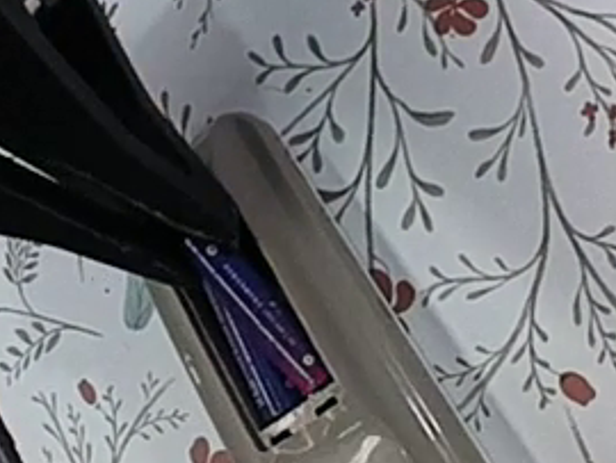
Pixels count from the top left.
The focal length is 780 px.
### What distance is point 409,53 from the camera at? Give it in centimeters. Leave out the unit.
18.4

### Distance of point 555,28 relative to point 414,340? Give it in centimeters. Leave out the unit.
7.7

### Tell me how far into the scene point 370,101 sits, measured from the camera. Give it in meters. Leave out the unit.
0.188

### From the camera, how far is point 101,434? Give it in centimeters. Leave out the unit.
21.4

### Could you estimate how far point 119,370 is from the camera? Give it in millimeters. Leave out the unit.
214

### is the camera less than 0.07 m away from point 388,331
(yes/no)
no

